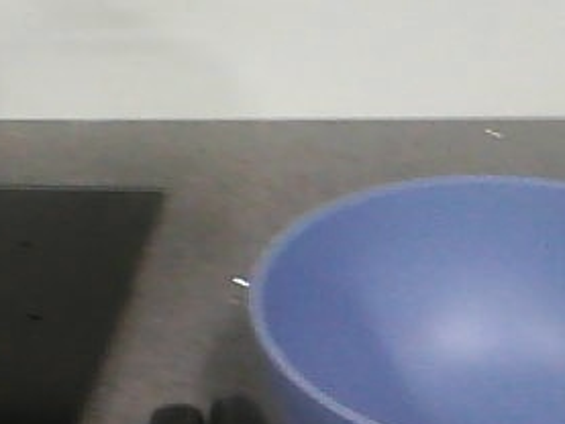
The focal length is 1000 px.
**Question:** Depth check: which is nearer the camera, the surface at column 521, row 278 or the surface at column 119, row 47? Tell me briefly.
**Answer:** The surface at column 521, row 278 is the nearer one.

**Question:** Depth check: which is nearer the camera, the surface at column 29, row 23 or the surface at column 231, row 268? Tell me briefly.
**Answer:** The surface at column 231, row 268 is the nearer one.

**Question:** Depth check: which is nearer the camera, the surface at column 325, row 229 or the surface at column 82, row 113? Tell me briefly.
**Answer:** The surface at column 325, row 229 is the nearer one.

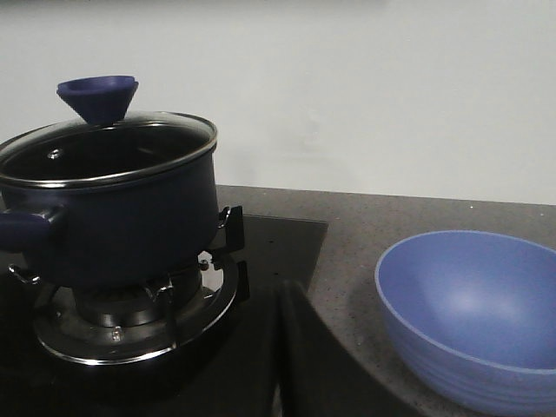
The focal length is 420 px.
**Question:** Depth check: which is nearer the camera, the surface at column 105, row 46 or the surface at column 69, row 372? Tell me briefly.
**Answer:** The surface at column 69, row 372 is the nearer one.

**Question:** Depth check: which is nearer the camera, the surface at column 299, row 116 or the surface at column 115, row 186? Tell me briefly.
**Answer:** The surface at column 115, row 186 is the nearer one.

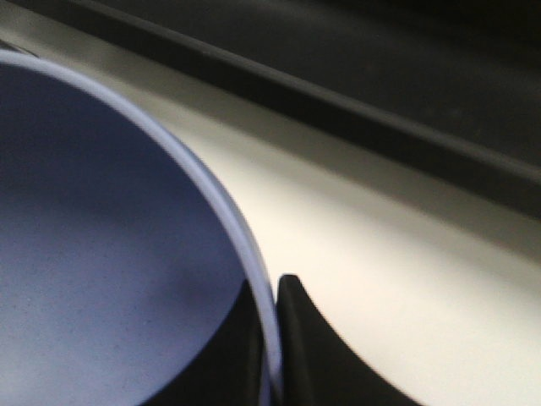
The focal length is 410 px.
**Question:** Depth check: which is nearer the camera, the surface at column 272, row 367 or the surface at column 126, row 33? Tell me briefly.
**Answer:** The surface at column 272, row 367 is the nearer one.

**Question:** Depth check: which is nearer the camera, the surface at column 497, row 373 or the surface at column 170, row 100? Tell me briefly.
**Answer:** The surface at column 497, row 373 is the nearer one.

